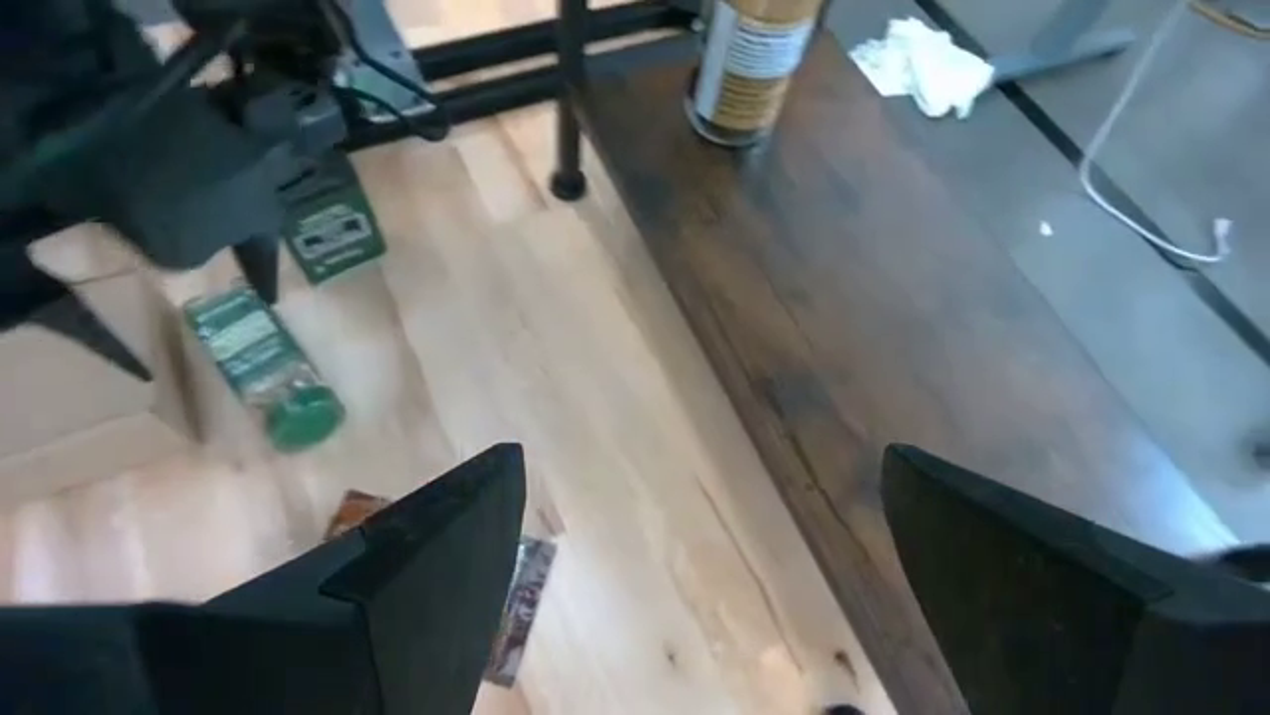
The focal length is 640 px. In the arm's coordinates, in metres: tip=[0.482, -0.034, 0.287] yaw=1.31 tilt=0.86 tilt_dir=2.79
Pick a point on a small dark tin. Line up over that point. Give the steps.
Small dark tin: at (326, 231)
Where the gripper would land: (610, 635)
Error right in the picture ~ -0.197 m
Error up in the picture ~ 0.236 m
Picture right, in the arm's axes = (cos(yaw), sin(yaw)) = (cos(1.31), sin(1.31)) = (0.258, 0.966)
Picture up, in the arm's axes = (-sin(yaw), cos(yaw)) = (-0.966, 0.258)
Move = error right * picture right + error up * picture up = -0.197 * (0.258, 0.966) + 0.236 * (-0.966, 0.258) = (-0.279, -0.129) m
Target = tip + move = (0.482, -0.034) + (-0.279, -0.129) = (0.203, -0.163) m
Distance to move = sqrt((-0.279)**2 + (-0.129)**2) = 0.307 m
Lined up before moving (within 0.02 m)? 0.307 >= 0.02, so no
